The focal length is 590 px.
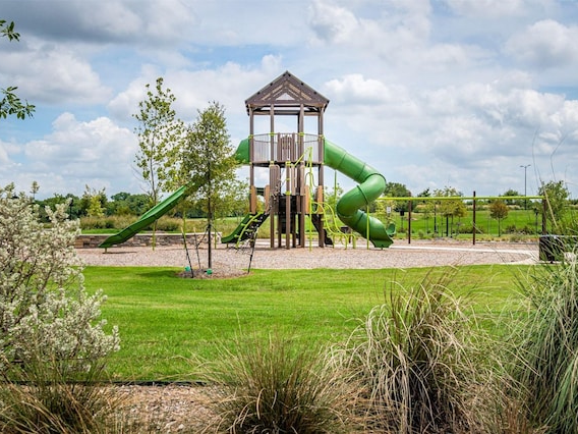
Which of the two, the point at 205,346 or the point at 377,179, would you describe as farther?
the point at 377,179

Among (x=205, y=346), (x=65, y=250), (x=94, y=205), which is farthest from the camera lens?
(x=94, y=205)

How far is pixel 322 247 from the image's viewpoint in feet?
67.5

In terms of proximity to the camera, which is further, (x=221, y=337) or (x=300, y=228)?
(x=300, y=228)

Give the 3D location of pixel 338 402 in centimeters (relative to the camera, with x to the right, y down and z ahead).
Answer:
(24, 91, 288)

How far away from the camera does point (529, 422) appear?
3078 mm

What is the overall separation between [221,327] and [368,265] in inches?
341

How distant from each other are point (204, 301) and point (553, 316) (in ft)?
20.7

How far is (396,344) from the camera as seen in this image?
3439mm

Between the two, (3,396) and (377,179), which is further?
(377,179)

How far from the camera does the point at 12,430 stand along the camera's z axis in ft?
9.31

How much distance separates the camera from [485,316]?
423cm

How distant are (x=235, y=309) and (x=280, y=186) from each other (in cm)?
1334

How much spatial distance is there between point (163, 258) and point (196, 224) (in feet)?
48.1

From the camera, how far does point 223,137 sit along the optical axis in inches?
540

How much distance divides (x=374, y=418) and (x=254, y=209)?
1783 centimetres

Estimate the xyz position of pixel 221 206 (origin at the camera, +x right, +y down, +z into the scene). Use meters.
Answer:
(-1.74, -0.28, 15.12)

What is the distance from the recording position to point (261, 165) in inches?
846

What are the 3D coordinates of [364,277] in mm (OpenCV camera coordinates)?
(1529, 1221, 11847)

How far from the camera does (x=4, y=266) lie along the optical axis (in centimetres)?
349

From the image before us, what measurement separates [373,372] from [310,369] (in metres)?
0.66

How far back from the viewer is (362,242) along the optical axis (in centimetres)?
2729

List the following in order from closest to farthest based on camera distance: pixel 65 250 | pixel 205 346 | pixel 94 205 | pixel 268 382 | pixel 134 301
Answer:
pixel 268 382, pixel 65 250, pixel 205 346, pixel 134 301, pixel 94 205
